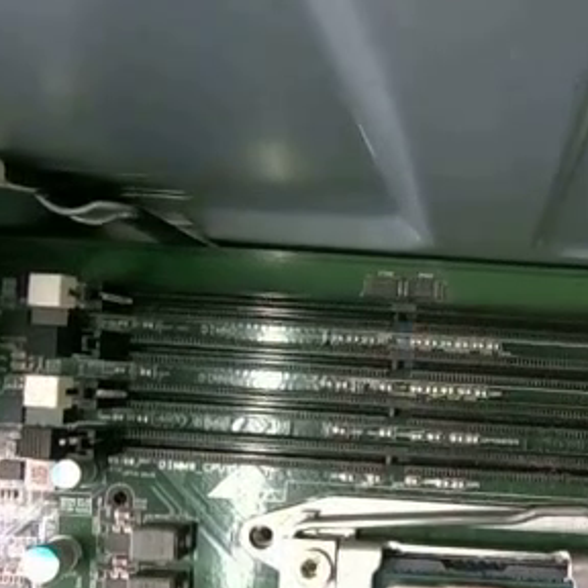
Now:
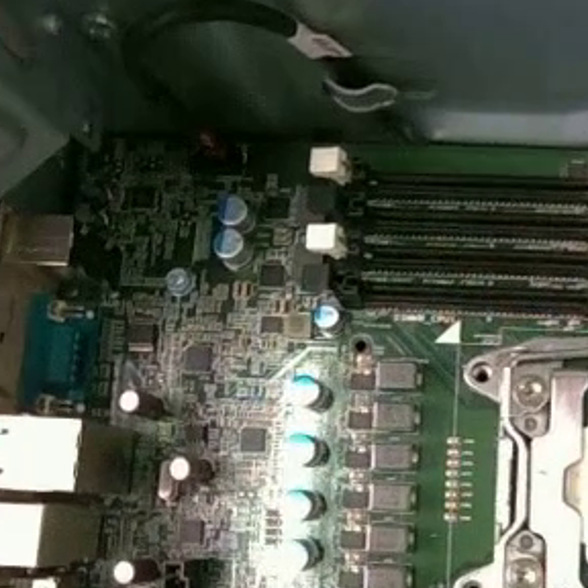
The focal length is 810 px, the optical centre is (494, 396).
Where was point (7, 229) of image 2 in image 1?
out of view
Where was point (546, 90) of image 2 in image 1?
[325, 205]
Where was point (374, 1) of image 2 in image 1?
[36, 139]
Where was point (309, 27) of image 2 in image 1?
out of view
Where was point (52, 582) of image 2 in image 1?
out of view
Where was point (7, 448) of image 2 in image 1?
out of view
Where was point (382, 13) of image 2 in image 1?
[57, 148]
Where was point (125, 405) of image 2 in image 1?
out of view
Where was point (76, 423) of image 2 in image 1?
out of view
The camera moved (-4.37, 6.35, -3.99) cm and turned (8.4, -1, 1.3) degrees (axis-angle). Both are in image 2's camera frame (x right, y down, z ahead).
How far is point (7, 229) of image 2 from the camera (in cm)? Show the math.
Match in image 1: out of view, so can't triangulate
Depth ≈ 19.0 cm
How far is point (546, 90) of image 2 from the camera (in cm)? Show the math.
Match in image 1: (325, 205)
Lens distortion: small
With the camera's turn undone = (325, 205) rotated by (-8.4, 1, -1.3) degrees = (341, 331)
Parallax in y = 331 - 90 = 241 px
Pixels from centre = 331 - 396 = -65 px
Depth = (focal length · move down - pixels from centre · move ahead) / parallax = (810 · 6.35 - (-65) · (-3.99)) / 241 = (5143.5 - 259.35) / 241 = 4884.15 / 241 = 20.3 cm
